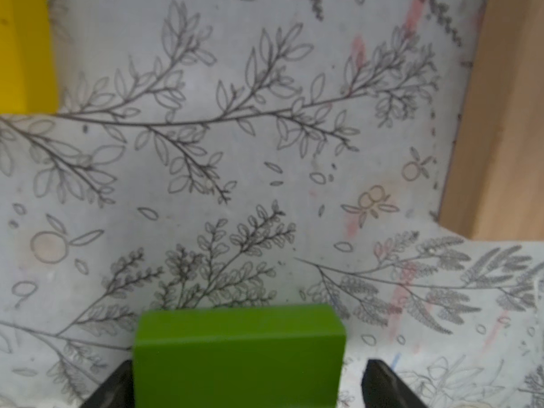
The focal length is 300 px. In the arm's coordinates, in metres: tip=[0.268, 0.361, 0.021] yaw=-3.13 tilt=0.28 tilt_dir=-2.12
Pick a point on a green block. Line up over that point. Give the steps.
Green block: pixel (225, 364)
Spot straight below the gripper: (254, 376)
Gap right in the image ≈ -0.010 m
Gap up in the image ≈ 0.011 m
Image right, in the arm's axes = (cos(yaw), sin(yaw)) = (cos(-3.13), sin(-3.13)) = (-1.000, -0.012)
Image up, in the arm's axes = (-sin(yaw), cos(yaw)) = (0.012, -1.000)
Move = gap right × image right + gap up × image up = -0.010 × (-1.000, -0.012) + 0.011 × (0.012, -1.000) = (0.010, -0.011) m
New position = tip + move = (0.268, 0.361) + (0.010, -0.011) = (0.278, 0.350) m
Length of the move = √(0.010² + (-0.011)²) = 0.015 m
Lined up to begin with (within 0.02 m)? 0.015 < 0.02, so yes
